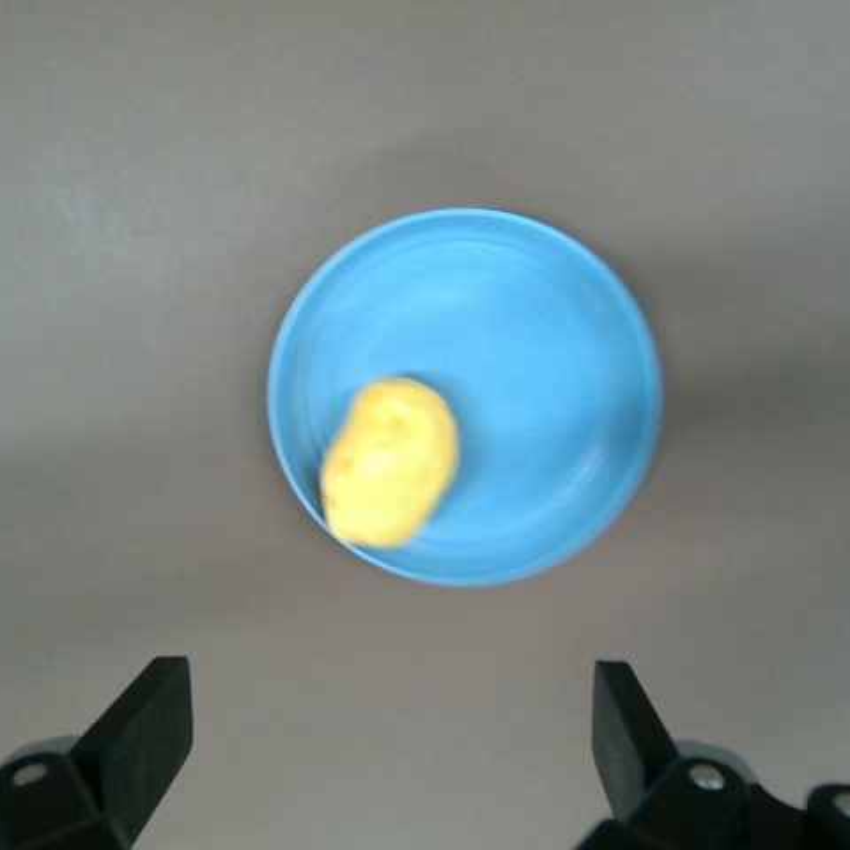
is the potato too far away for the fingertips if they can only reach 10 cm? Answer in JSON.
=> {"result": true}
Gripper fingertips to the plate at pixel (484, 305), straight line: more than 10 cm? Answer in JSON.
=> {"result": true}
